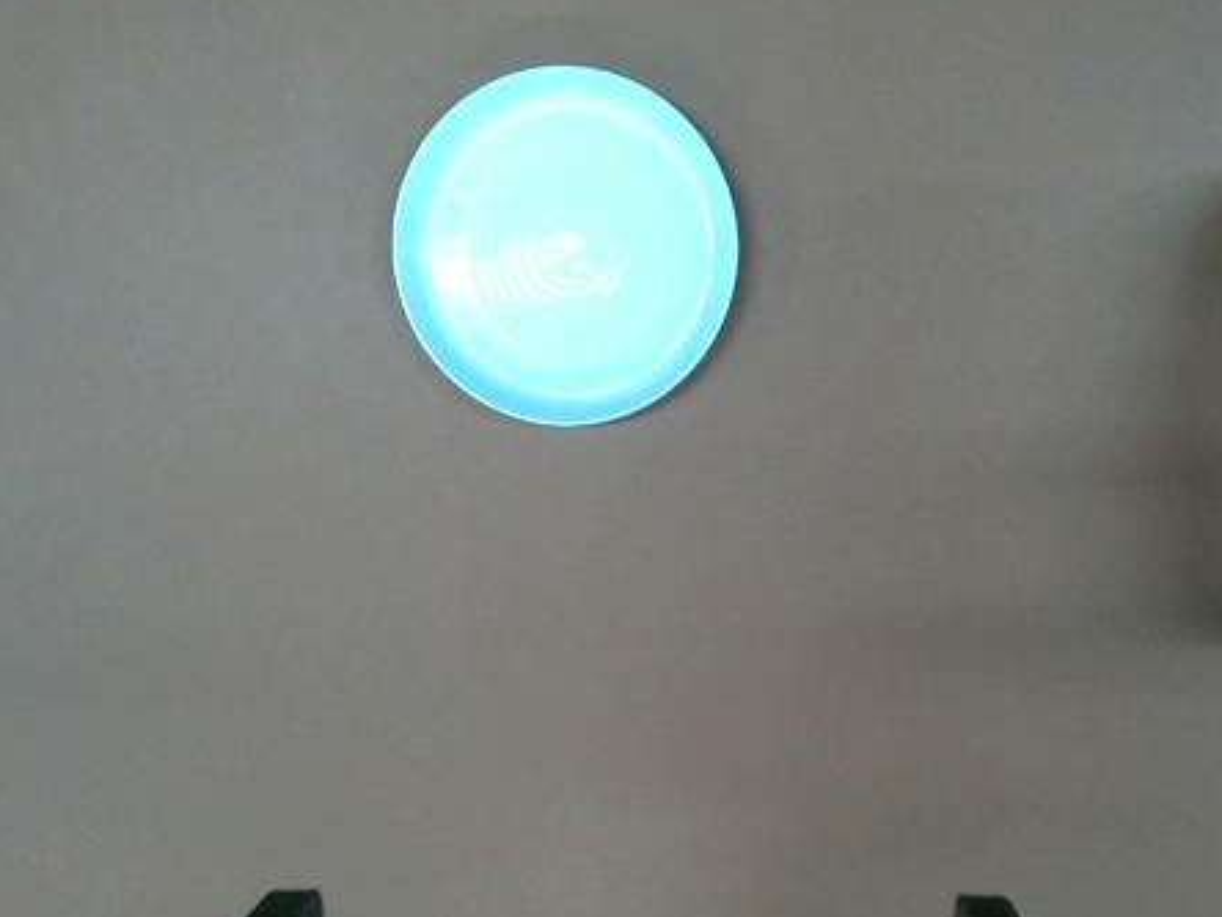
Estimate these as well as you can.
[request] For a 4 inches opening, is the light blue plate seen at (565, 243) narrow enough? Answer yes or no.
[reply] no
